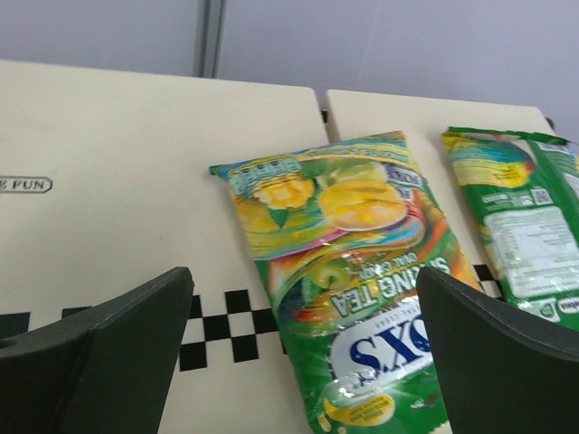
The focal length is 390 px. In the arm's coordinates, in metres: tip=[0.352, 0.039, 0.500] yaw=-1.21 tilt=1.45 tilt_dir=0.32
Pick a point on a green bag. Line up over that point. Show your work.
Green bag: pixel (577, 276)
Spot straight below the gripper: (275, 311)
Gap right in the picture ≈ 0.196 m
Gap up in the picture ≈ 0.040 m
Picture right, in the arm's axes = (cos(yaw), sin(yaw)) = (cos(-1.21), sin(-1.21)) = (0.353, -0.936)
Picture up, in the arm's axes = (-sin(yaw), cos(yaw)) = (0.936, 0.353)
Move = gap right × picture right + gap up × picture up = 0.196 × (0.353, -0.936) + 0.040 × (0.936, 0.353) = (0.107, -0.169) m
Target = tip + move = (0.352, 0.039) + (0.107, -0.169) = (0.459, -0.130) m
Length of the move = √(0.107² + (-0.169)²) = 0.200 m
Already lined up (within 0.02 m)? 0.200 ≥ 0.02, so no
